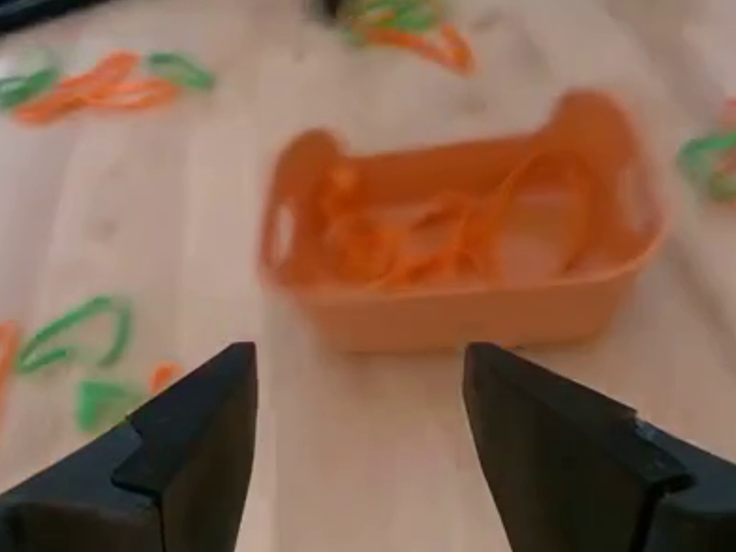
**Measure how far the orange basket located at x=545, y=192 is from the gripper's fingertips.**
About 21.9 centimeters from the orange basket.

